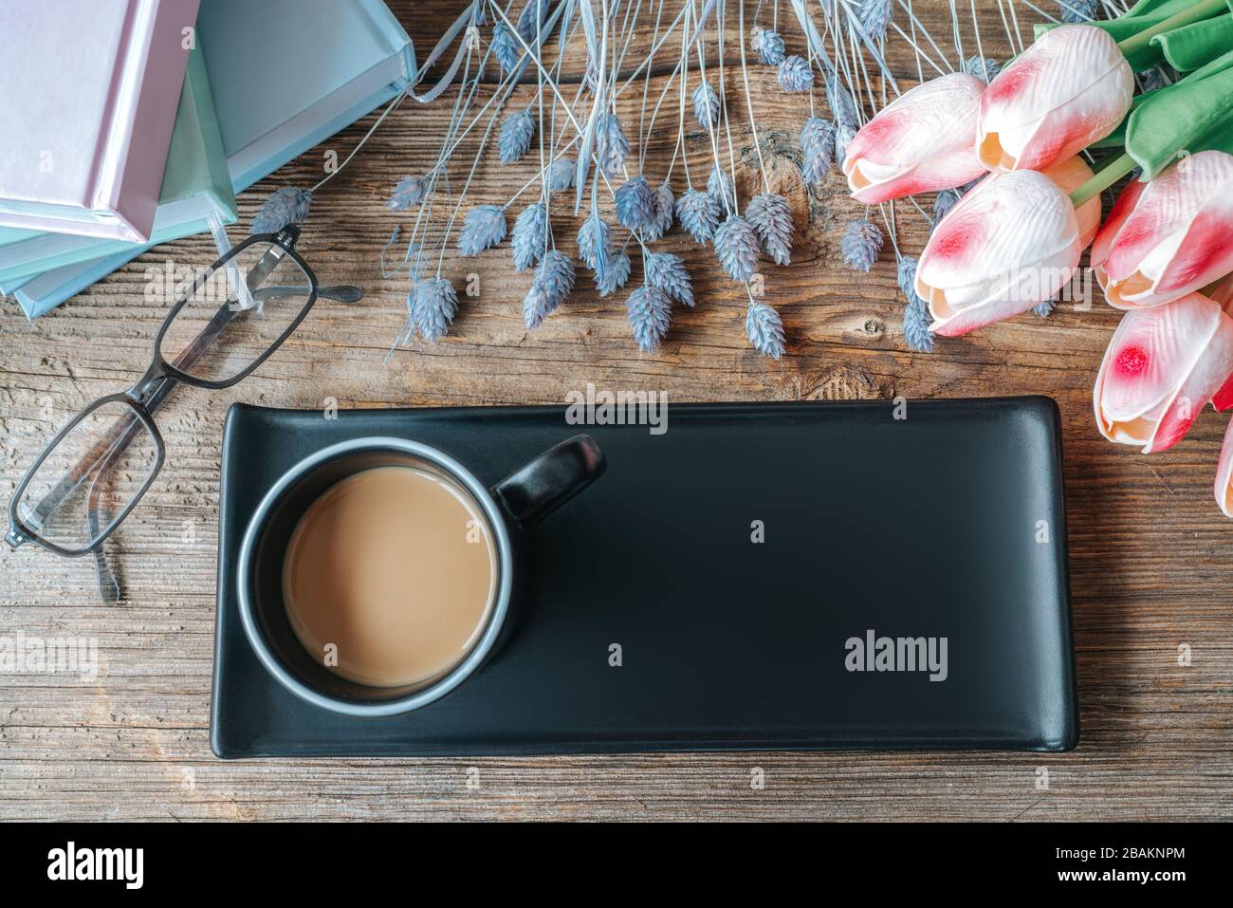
larger by longest dimension, the pink tulip at 1005,247 vs the black ceramic tray:
The black ceramic tray.
the black eyeglass frame size along longest axis:
157 mm.
length estimate for the black coffee mug:
115 mm.
